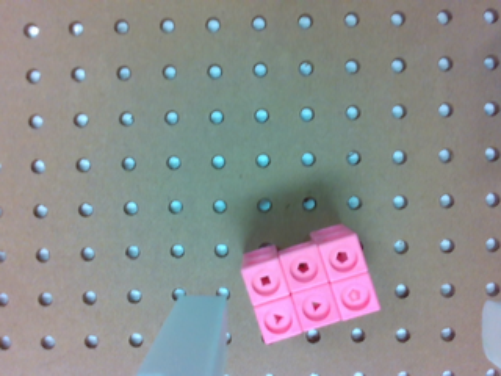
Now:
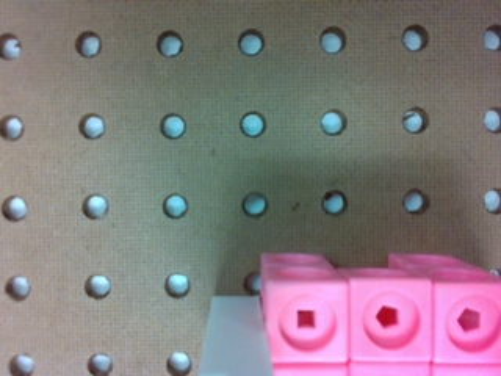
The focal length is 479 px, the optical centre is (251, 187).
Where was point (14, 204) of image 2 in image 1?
[130, 205]
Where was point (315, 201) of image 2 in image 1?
[298, 203]
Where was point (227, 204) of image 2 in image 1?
[249, 205]
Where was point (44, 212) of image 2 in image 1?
[147, 210]
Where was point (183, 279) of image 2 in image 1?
[225, 247]
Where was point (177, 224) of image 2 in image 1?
[221, 217]
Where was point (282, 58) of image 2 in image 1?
[279, 124]
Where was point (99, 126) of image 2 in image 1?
[177, 161]
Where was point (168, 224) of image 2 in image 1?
[216, 217]
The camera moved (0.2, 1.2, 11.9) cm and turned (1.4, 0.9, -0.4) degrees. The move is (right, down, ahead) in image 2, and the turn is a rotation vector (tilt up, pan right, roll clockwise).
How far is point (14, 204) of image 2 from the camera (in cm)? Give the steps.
Same point in image 1: (130, 205)
Lens distortion: small
Corrected for the turn = (130, 205) rotated by (-1.4, -0.9, 0.4) degrees = (122, 216)
Disparity in x = 122 - 14 = 108 px
Pixels from centre = 122 - 251 = -129 px
Depth = (focal length · move right - pixels from centre · move ahead) / disparity = (479 · 0.2 - (-129) · 11.9) / 108 = (95.8 - (-1535.1)) / 108 = 1630.9 / 108 = 15.1 cm
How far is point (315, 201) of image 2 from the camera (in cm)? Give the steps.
Same point in image 1: (298, 203)
Lens distortion: small
Corrected for the turn = (298, 203) rotated by (-1.4, -0.9, 0.4) degrees = (290, 215)
Disparity in x = 290 - 315 = -25 px
Pixels from centre = 290 - 251 = 39 px
Depth = (focal length · move right - pixels from centre · move ahead) / disparity = (479 · 0.2 - 39 · 11.9) / (-25) = (95.8 - 464.1) / (-25) = -368.3 / (-25) = 14.7 cm
